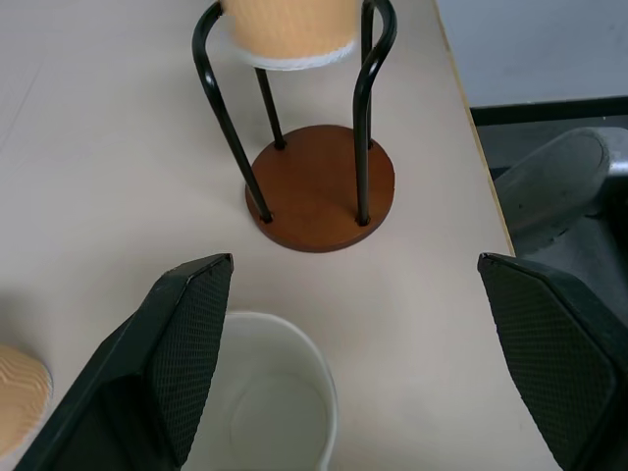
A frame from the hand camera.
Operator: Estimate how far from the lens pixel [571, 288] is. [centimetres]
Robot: 7.2
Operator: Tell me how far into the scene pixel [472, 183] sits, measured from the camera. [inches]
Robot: 10.7
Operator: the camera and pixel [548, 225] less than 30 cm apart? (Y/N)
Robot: N
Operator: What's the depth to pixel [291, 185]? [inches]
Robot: 11.1
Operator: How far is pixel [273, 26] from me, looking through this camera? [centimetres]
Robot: 15.5
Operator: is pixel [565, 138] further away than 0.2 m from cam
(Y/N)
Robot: Y
